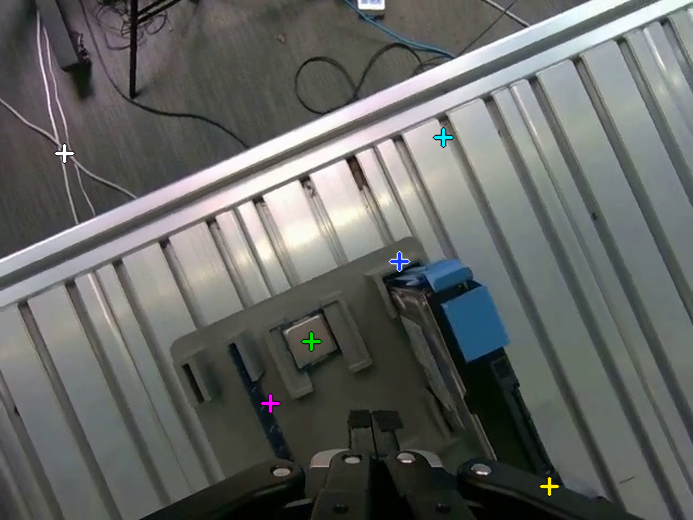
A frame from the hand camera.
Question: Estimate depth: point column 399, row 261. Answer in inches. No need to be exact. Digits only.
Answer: 12

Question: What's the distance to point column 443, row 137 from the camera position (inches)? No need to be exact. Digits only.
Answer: 13

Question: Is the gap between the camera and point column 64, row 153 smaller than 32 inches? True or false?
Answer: False

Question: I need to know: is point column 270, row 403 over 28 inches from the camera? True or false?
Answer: False

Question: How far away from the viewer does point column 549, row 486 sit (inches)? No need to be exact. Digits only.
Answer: 4

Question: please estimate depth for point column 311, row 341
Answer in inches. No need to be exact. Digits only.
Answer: 12

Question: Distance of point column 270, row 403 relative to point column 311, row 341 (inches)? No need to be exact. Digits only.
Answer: 2

